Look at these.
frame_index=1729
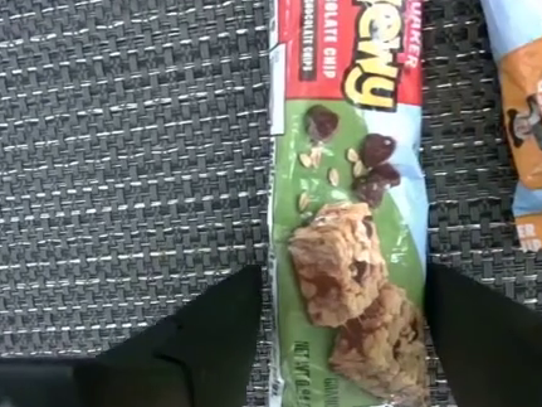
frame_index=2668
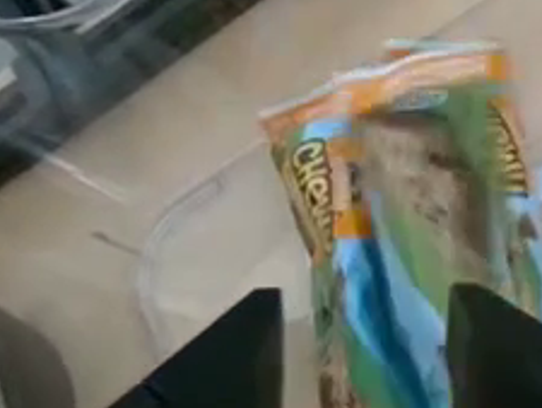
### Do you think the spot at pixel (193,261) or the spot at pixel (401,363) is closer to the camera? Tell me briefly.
It's the spot at pixel (401,363).

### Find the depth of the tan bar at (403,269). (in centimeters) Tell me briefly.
20.0 cm, roughly.

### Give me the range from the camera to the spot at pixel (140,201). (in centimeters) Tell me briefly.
That's 26.6 cm.

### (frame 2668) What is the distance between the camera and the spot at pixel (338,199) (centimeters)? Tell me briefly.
Around 21.4 cm.

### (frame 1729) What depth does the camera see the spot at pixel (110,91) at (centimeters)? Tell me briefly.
The camera is 12.3 cm from the spot at pixel (110,91).

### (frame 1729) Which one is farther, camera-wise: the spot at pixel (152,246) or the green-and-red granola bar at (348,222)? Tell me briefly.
the spot at pixel (152,246)

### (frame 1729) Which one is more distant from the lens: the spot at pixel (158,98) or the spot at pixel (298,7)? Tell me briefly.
The spot at pixel (158,98), it's more distant.

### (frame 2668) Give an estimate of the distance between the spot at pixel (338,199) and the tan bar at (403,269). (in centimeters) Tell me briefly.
Close to 2.8 cm.

